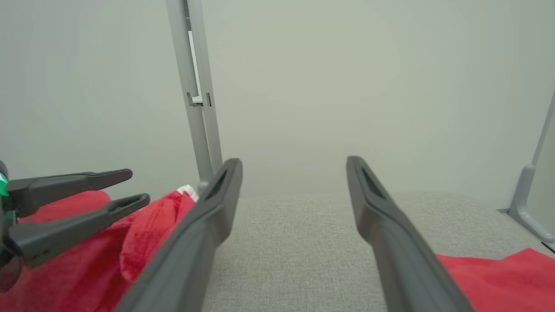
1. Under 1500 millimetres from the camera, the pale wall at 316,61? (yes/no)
Yes
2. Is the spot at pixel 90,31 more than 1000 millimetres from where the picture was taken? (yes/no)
No
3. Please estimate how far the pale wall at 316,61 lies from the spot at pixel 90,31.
Around 567 millimetres
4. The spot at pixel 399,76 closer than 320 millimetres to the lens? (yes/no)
No
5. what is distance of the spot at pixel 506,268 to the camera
Around 245 millimetres
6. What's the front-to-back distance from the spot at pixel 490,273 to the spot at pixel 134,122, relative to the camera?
Around 486 millimetres
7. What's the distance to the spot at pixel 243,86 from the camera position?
Around 675 millimetres
